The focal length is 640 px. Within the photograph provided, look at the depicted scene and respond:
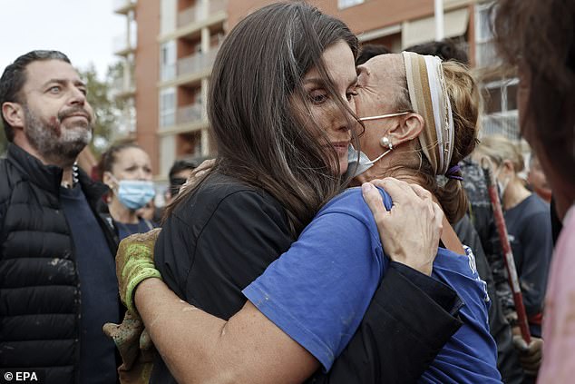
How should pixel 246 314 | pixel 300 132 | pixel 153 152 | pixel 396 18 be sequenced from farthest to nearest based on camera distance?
1. pixel 153 152
2. pixel 396 18
3. pixel 300 132
4. pixel 246 314

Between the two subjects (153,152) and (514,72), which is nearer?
(514,72)

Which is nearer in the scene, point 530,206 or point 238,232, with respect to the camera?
point 238,232

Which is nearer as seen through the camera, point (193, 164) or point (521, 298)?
point (521, 298)

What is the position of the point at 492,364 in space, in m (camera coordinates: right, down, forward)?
(0.57, 0.48, 1.80)

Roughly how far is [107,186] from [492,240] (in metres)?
2.54

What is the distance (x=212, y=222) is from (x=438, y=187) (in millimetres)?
990

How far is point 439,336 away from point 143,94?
38.0 meters

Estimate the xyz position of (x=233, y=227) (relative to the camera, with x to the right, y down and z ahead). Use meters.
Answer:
(-0.13, 0.09, 1.57)

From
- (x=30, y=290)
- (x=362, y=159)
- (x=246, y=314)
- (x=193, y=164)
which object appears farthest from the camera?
(x=193, y=164)

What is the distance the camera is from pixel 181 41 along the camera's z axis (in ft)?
119

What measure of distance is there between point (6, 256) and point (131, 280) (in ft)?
5.69

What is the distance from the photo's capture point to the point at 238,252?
155 centimetres

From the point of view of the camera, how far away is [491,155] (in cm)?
550

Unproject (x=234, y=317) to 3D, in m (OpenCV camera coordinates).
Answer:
(-0.12, 0.29, 1.47)

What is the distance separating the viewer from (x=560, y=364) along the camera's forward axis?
0.82 m

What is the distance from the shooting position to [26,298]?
3.17m

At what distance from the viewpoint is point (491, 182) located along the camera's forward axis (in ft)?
13.3

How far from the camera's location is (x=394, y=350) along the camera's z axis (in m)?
1.48

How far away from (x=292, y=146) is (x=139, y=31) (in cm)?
3877

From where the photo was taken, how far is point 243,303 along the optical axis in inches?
60.1

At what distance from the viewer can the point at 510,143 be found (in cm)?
574

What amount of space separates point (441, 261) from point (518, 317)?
105 inches
